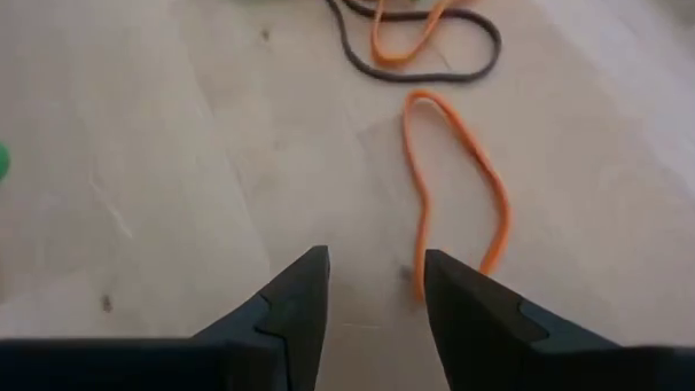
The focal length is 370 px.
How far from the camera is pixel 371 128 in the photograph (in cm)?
14.5

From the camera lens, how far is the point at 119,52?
0.158m

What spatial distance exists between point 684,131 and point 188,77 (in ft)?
0.644

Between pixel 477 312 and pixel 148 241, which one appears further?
pixel 148 241

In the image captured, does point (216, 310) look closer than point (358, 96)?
Yes

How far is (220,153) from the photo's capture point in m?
0.143

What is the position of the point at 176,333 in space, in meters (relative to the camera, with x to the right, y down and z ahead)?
(-0.057, 0.046, 0.123)

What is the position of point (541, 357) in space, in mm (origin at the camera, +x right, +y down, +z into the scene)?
(29, 24, 54)

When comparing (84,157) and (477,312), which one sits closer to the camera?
(477,312)

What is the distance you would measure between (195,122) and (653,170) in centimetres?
17.5

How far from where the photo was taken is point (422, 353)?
0.394ft

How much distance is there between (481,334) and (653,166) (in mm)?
116

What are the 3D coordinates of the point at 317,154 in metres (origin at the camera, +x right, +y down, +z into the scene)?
(-0.012, -0.016, 0.142)

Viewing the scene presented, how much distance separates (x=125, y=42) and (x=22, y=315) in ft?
0.373

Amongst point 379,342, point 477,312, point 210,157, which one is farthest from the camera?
point 210,157

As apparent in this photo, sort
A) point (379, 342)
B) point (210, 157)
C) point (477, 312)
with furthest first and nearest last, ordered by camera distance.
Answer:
1. point (210, 157)
2. point (379, 342)
3. point (477, 312)

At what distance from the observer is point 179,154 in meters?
0.143

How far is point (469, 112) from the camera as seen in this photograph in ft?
0.480

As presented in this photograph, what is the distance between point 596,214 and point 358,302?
0.091 metres

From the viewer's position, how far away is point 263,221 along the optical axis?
134mm

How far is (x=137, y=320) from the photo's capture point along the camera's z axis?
0.407ft

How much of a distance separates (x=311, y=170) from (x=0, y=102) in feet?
0.435

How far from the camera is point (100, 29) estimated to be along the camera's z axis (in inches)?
6.36
